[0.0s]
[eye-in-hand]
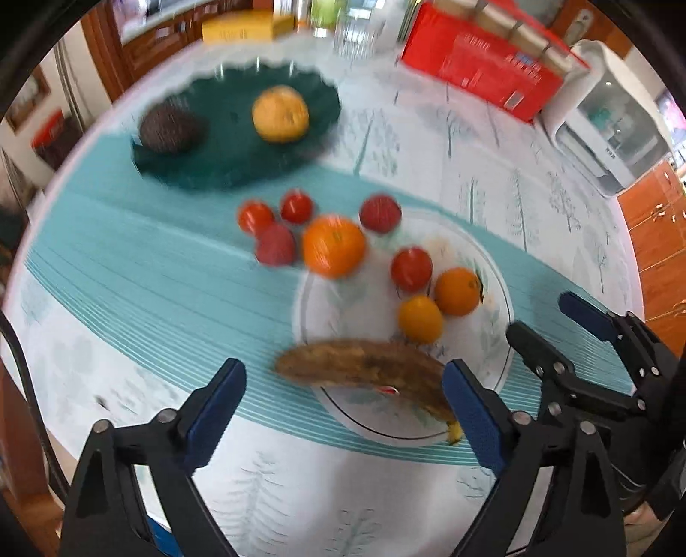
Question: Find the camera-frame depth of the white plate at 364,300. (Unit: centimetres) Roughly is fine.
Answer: 20 centimetres.

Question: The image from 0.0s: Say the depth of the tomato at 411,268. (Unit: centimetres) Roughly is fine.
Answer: 19 centimetres.

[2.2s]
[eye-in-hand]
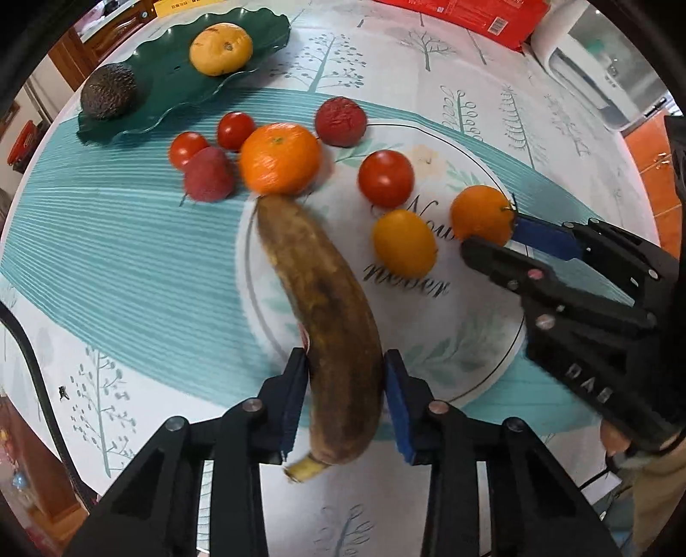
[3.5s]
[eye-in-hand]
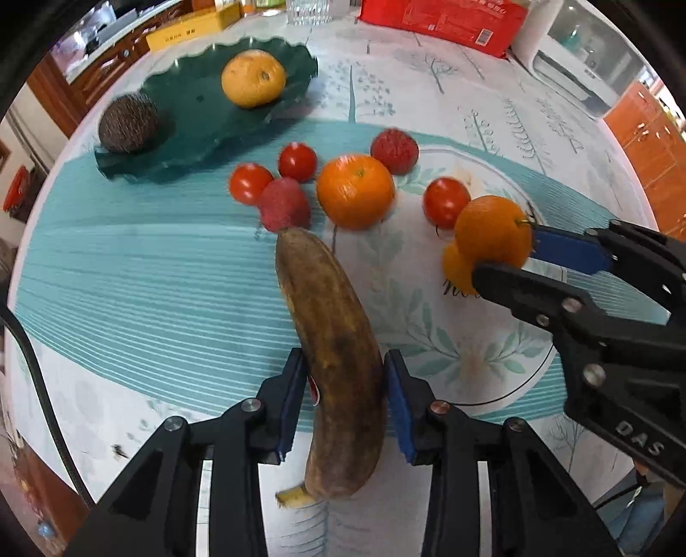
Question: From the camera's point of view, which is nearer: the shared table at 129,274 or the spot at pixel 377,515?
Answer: The spot at pixel 377,515.

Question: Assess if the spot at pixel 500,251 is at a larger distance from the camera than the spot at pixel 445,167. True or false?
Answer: False.

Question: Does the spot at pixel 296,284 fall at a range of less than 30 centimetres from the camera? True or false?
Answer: True.

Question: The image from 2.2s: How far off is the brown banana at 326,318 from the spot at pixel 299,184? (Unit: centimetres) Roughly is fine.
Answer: 7 centimetres.

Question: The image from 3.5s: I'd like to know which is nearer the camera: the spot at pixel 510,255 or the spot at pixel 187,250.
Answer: The spot at pixel 510,255.

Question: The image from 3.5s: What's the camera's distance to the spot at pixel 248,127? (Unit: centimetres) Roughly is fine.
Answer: 16 centimetres.

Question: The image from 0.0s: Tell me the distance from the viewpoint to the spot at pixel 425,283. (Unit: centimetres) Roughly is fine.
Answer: 19 centimetres.

